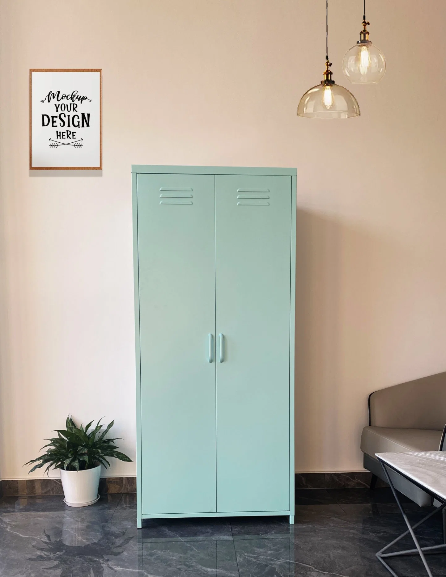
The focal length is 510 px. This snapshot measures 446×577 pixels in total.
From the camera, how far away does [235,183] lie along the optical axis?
3158 mm

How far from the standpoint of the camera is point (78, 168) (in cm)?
371

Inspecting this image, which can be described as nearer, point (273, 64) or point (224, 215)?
point (224, 215)

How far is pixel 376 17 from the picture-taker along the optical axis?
12.4 feet

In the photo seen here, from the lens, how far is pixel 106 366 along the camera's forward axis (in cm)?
375

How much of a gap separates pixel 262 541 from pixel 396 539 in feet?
2.48

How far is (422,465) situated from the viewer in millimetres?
2498

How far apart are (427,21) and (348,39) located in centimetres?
62

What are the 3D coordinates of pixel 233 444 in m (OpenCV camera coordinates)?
(0.06, 0.97, 3.20)

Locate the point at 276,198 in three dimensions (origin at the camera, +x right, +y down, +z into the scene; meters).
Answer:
(0.33, -0.56, 3.18)

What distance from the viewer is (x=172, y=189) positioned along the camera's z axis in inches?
123

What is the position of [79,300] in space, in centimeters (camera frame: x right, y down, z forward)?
(-104, 9, 373)

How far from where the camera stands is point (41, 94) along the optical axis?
368 cm

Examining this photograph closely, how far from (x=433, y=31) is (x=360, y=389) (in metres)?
2.72

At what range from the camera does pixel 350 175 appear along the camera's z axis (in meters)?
3.82

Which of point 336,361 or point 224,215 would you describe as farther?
point 336,361

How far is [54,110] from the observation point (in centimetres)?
369

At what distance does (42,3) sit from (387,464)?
375 cm

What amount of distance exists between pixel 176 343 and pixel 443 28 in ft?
9.99

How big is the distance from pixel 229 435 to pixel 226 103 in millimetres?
2330

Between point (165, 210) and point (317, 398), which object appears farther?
point (317, 398)
